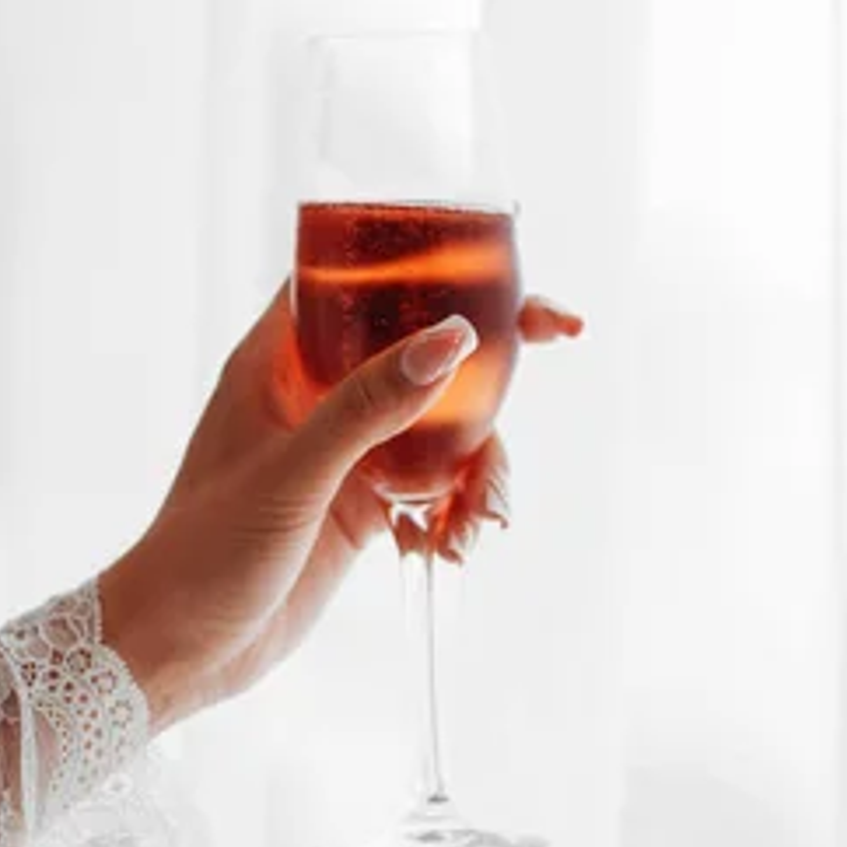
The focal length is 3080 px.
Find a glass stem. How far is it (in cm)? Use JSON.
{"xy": [428, 666], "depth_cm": 83.1}
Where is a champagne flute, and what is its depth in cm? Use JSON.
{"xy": [393, 285], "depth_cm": 79.6}
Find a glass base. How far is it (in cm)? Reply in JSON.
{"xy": [439, 841], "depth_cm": 82.7}
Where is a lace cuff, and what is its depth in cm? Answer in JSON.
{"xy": [64, 838], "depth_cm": 90.9}
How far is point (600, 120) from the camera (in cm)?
110.3
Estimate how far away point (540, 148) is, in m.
1.108
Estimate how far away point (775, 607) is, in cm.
111.5
